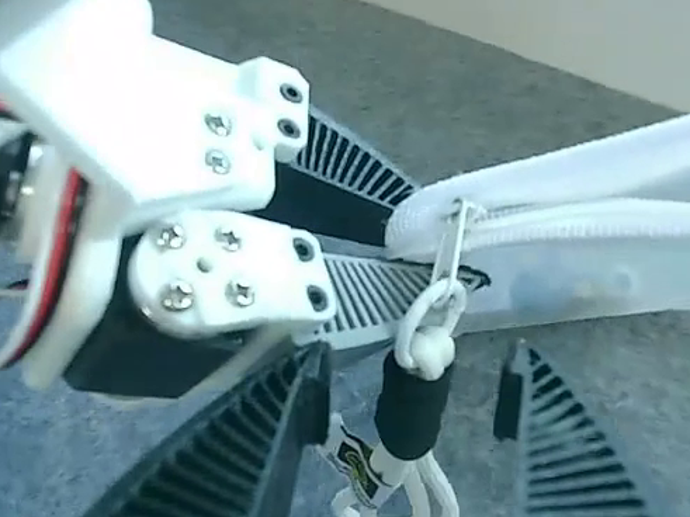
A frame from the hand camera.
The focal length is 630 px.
Estimate how far pixel <191, 454> lies from pixel <422, 340> in the physical scene.
[A] 0.082m
[B] 0.048m
[C] 0.028m
Answer: [A] 0.082m
is pixel <378, 339> behind pixel <640, 92> depth-wise
[A] No
[B] Yes
Answer: [A] No
Let me check the distance from pixel <378, 339> to pixel <122, 309>.
[A] 0.065m
[B] 0.038m
Answer: [A] 0.065m
Where along the depth axis is pixel <329, 187>, counting from the camera?
[A] 0.185m
[B] 0.089m
[C] 0.128m
Answer: [A] 0.185m
Give me the range from the camera to pixel <248, 409>.
[A] 0.225m
[B] 0.075m
[C] 0.108m
[D] 0.156m
Answer: [C] 0.108m
Tell me the distance from the viewpoint to pixel <122, 309>.
[A] 0.126m
[B] 0.192m
Answer: [A] 0.126m
